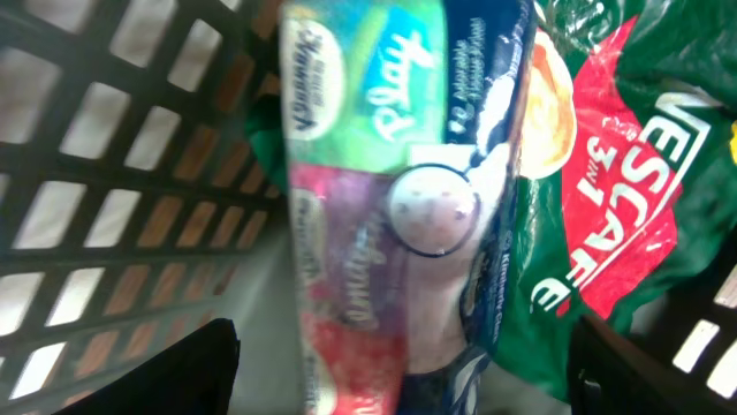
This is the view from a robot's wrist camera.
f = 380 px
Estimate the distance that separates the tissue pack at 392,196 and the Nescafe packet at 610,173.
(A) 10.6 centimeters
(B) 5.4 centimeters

(A) 10.6 centimeters

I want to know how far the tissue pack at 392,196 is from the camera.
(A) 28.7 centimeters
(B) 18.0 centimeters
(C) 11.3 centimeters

(C) 11.3 centimeters

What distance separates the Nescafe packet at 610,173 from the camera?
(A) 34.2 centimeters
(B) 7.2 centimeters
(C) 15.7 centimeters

(C) 15.7 centimeters

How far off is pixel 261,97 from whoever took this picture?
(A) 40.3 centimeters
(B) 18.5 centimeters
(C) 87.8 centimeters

(B) 18.5 centimeters

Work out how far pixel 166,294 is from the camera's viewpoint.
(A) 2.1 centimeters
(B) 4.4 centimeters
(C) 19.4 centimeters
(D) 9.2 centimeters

(C) 19.4 centimeters

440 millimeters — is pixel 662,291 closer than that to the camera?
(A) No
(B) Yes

(B) Yes

